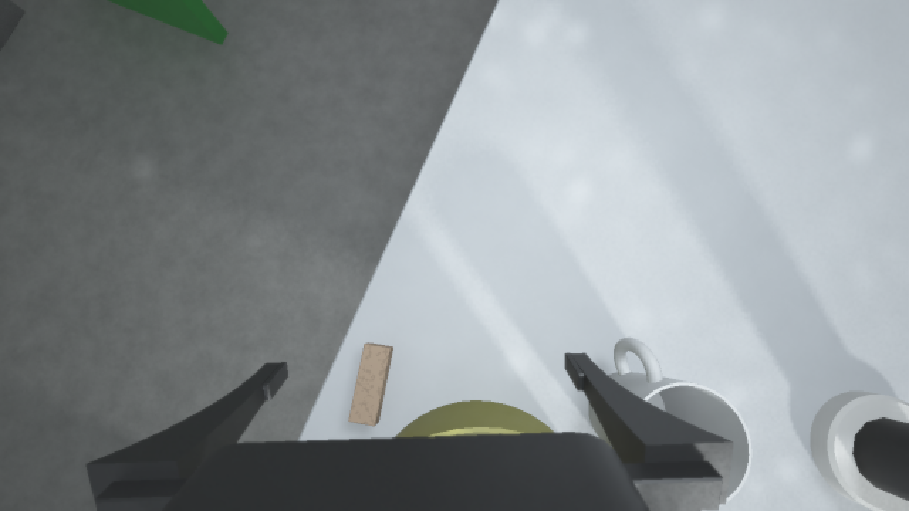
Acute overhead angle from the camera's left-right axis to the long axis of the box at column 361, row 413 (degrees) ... 80 degrees
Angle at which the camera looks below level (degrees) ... 81 degrees
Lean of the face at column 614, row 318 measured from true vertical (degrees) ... 90 degrees
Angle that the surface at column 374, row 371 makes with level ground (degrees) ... 0 degrees
